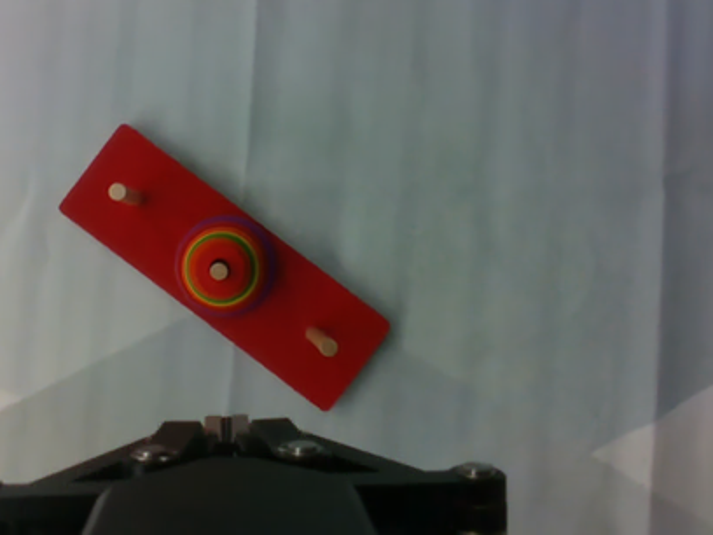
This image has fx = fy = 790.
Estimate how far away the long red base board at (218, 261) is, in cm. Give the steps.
Physical span ~ 17.8 cm
Edge pixels: (91, 165), (360, 369)
Span in pixels = sqrt((360 - 91)**2 + (369 - 165)**2) = 338 px
Distance = focal length * physical span / span in pixels = 790 * 17.8 / 338 = 41.6 cm
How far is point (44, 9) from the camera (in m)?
0.428
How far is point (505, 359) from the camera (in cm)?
42.4
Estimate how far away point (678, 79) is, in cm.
42.7
